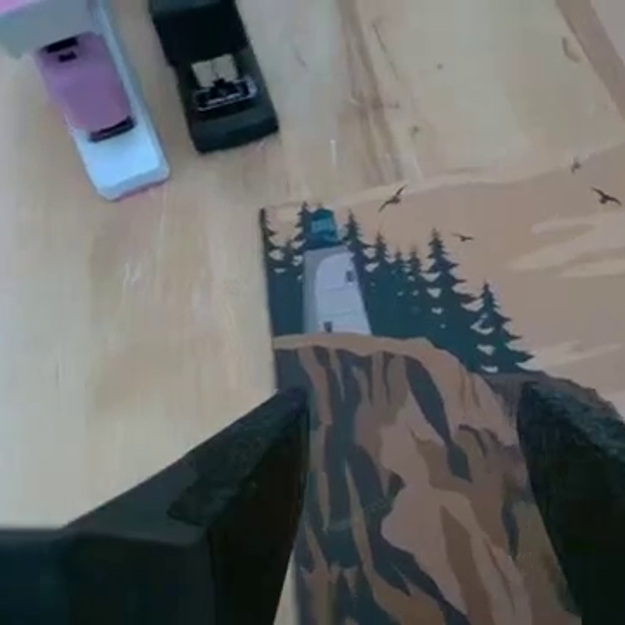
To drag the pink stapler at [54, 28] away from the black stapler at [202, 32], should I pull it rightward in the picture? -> No.
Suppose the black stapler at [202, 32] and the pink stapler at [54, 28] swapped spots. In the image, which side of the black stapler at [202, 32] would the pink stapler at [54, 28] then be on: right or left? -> Right.
